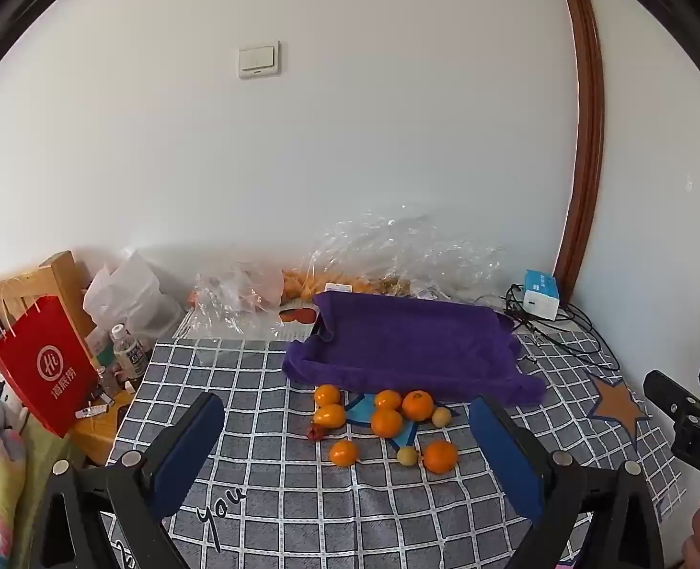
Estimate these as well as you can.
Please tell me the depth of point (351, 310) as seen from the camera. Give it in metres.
0.56 m
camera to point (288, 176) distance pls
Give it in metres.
0.59 m
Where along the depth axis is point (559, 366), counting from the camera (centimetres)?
43 cm
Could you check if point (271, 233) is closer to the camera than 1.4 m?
yes
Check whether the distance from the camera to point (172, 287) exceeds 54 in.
no
